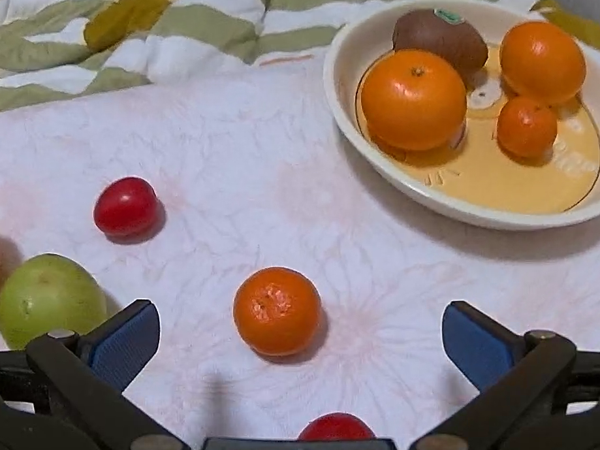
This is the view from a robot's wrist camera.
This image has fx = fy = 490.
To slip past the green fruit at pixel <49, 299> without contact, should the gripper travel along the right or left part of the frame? right
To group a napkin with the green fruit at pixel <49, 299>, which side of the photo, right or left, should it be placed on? left
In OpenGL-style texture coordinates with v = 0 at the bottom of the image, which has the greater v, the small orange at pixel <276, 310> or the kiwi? the kiwi
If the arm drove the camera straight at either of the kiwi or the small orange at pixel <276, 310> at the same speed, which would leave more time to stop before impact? the kiwi
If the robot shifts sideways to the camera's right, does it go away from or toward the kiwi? toward
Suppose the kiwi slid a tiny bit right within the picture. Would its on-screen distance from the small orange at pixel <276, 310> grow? yes
